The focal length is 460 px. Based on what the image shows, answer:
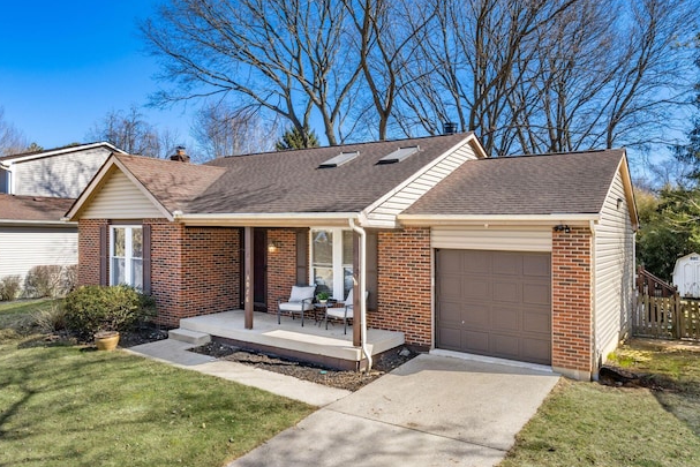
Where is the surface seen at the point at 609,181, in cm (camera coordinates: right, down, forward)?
(462, -92, 809)

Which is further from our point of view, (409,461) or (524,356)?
(524,356)

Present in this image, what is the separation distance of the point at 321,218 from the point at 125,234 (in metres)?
6.88

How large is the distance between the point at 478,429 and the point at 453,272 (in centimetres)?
359

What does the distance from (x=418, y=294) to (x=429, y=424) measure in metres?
3.53

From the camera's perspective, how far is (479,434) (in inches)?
208

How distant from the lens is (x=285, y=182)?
11.1 meters

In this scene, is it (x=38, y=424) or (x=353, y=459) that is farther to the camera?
(x=38, y=424)

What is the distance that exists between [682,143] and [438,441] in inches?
907

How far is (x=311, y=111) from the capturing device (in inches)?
984

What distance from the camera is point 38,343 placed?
9.77 metres

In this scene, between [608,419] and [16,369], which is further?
[16,369]

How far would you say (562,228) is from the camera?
7352 millimetres

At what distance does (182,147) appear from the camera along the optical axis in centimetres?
1492

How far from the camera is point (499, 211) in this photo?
774 centimetres

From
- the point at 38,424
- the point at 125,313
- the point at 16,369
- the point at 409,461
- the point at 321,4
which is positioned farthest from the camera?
the point at 321,4

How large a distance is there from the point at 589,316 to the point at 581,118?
62.1 ft

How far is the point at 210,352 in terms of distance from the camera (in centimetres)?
914

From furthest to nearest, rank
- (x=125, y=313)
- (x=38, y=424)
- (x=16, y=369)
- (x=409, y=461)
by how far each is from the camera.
(x=125, y=313) → (x=16, y=369) → (x=38, y=424) → (x=409, y=461)

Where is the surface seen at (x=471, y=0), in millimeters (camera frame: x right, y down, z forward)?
(5452, -10478, 20493)

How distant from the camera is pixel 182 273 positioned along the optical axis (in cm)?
1076

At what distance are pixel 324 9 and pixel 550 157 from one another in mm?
16445

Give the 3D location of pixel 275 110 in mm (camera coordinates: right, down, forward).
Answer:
(-3961, -6531, 24194)
